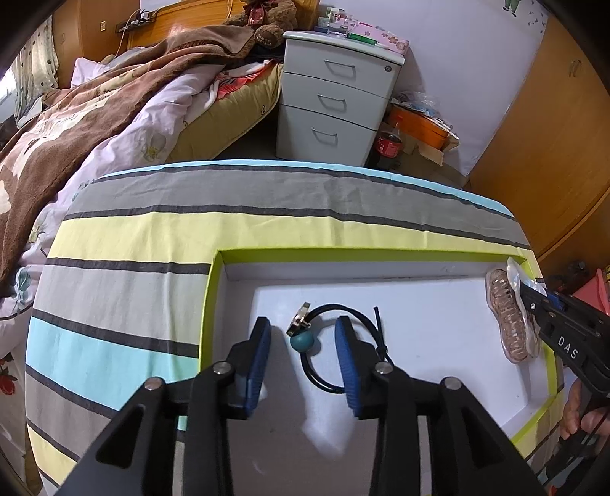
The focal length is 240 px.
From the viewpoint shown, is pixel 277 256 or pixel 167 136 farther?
pixel 167 136

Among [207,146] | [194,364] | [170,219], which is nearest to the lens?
[194,364]

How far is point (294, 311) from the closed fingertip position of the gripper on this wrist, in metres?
0.009

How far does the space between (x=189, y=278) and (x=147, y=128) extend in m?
0.39

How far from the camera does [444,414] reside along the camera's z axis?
0.05 metres

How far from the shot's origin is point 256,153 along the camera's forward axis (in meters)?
0.95

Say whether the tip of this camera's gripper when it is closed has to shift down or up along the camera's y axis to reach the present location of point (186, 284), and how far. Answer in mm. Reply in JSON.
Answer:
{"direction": "up", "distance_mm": 21}

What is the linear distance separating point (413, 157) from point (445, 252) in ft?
3.29

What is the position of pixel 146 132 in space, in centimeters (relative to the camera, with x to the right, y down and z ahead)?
(-29.1, -24.4, 31.7)

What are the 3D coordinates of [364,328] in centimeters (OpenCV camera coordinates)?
(3.8, 4.0, 13.5)

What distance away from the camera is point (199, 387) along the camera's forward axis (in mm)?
64

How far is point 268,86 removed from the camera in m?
0.64

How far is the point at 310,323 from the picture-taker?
0.13m

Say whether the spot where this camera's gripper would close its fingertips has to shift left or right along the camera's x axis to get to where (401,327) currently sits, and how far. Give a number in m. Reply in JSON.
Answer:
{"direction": "right", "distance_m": 0.065}

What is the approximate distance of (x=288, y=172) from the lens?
19.6 cm

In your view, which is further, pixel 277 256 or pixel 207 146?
pixel 207 146

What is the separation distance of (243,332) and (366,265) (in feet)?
0.27

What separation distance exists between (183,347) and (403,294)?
14.5cm

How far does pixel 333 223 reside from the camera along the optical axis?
0.570ft

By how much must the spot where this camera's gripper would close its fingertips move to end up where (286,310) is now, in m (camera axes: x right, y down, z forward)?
(-0.009, -0.007, 0.004)

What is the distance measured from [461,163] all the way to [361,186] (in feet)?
4.31

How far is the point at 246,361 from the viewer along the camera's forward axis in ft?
0.27

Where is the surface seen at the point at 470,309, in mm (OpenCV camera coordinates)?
(138, 38, 152)

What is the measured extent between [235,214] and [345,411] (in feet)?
0.49

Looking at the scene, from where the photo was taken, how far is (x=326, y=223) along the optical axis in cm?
17.3

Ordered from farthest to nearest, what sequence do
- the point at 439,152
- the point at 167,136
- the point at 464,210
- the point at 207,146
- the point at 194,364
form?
the point at 439,152 → the point at 207,146 → the point at 167,136 → the point at 464,210 → the point at 194,364

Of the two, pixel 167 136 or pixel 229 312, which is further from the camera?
pixel 167 136
